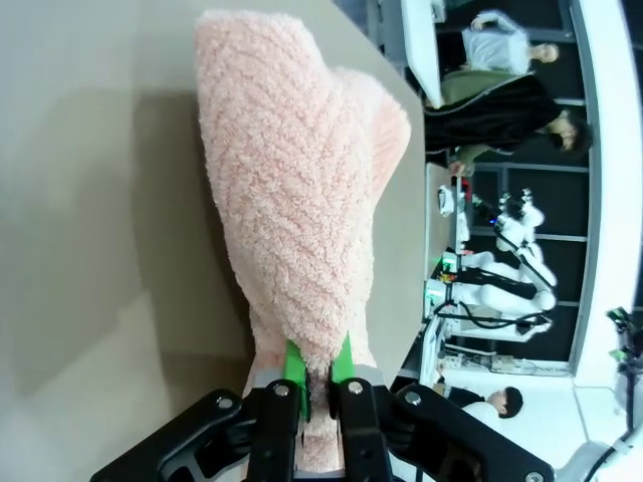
Seen from the camera, the pink cloth seen at (300, 252) lies at a depth of 0.14 meters.
Between point (552, 355) and the pink cloth seen at (300, 252), the distance is 5.47 meters.
Looking through the camera, point (406, 30) is about 0.78 meters away.
In this image, the depth of point (583, 248) is roughly 3.78 meters.
Point (552, 355) lies at roughly 4.24 meters from the camera.
In this image, the depth of point (420, 201) is roughly 0.82 meters.
Point (119, 439) has a depth from the camera of 0.14 meters.
Measured point to point, point (598, 146) and point (406, 30) are 4.11 meters apart.
